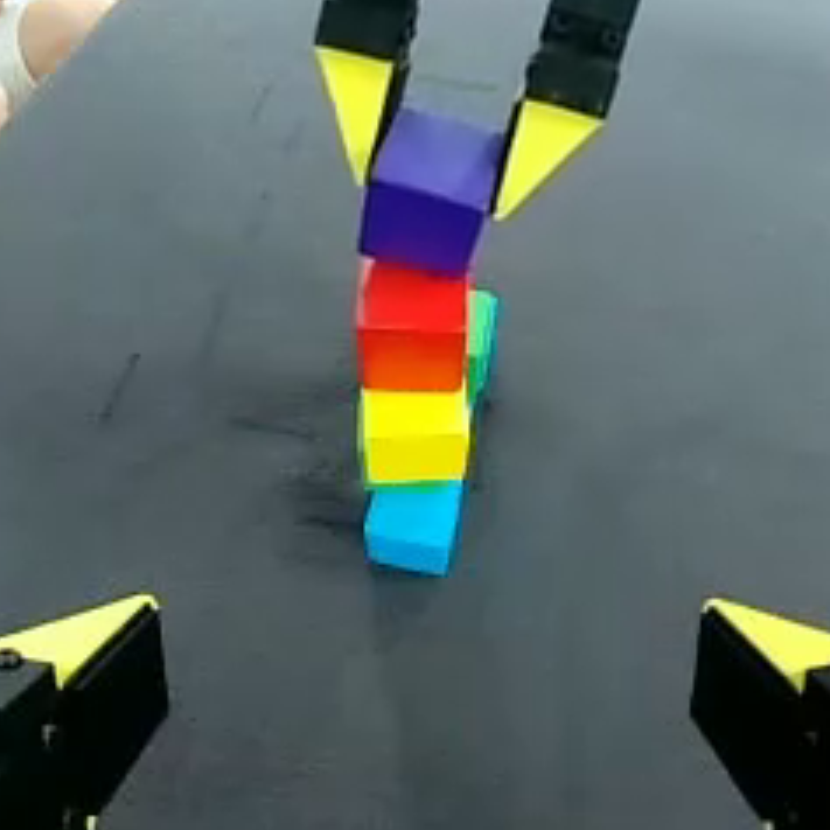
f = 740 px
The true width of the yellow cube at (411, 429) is 31 millimeters.
